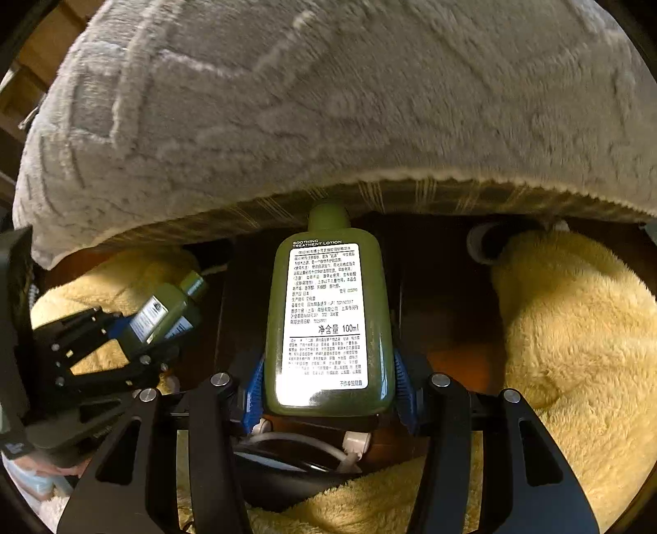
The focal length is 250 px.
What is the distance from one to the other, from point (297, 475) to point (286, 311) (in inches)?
10.62

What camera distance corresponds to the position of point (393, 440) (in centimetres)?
34.9

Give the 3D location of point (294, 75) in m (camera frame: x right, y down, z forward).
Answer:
(-0.013, -0.073, 0.074)

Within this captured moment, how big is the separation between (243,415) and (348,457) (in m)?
0.373

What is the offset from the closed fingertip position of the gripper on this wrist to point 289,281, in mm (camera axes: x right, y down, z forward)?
(-17, -32, -28)

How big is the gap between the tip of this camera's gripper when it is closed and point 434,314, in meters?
0.322

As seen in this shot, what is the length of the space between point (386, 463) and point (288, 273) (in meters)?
0.418

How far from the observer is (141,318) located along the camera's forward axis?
13.9cm

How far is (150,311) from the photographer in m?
0.142

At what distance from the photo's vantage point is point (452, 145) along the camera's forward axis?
102 millimetres

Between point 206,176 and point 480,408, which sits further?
point 206,176

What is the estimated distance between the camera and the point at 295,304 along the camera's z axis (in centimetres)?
9.6

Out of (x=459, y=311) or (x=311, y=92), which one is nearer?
(x=311, y=92)

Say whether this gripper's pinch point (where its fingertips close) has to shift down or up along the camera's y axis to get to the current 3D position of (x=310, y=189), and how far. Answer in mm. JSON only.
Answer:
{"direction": "up", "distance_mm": 85}

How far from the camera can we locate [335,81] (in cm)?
7.7

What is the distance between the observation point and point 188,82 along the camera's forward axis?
0.070m

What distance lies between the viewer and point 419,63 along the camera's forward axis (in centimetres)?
6.4

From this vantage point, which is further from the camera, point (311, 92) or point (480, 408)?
point (311, 92)

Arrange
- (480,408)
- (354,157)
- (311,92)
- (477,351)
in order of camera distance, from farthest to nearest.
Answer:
1. (477,351)
2. (354,157)
3. (311,92)
4. (480,408)

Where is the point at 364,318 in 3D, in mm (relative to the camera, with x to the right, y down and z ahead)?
(13, 17, 89)

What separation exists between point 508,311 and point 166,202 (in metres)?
0.359

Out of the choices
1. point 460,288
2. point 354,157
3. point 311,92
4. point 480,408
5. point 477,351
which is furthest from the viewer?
point 460,288

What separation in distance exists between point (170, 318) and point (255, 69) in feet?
0.479

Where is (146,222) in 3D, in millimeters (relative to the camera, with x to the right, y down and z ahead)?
(-164, -43, 184)

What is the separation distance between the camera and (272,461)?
0.829 ft

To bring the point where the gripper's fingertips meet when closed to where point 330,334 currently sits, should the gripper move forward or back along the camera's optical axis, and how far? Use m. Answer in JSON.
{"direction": "back", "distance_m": 0.042}

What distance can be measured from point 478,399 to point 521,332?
0.203 metres
